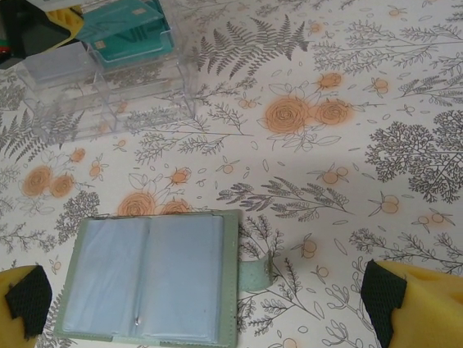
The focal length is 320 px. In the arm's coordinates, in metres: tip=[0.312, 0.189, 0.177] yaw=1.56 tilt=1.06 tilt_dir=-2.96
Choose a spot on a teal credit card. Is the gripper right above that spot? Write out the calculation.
Teal credit card: at (127, 13)
Going straight down, the gripper lands at: (281, 331)
Gap right in the picture ~ -0.092 m
Gap up in the picture ~ 0.261 m
Picture right, in the arm's axes = (cos(yaw), sin(yaw)) = (cos(1.56), sin(1.56)) = (0.011, 1.000)
Picture up, in the arm's axes = (-sin(yaw), cos(yaw)) = (-1.000, 0.011)
Move = gap right * picture right + gap up * picture up = -0.092 * (0.011, 1.000) + 0.261 * (-1.000, 0.011) = (-0.262, -0.089) m
Goal = tip + move = (0.312, 0.189) + (-0.262, -0.089) = (0.050, 0.100) m
Length of the move = sqrt((-0.262)**2 + (-0.089)**2) = 0.277 m
Lined up (within 0.02 m)? 0.277 >= 0.02, so no
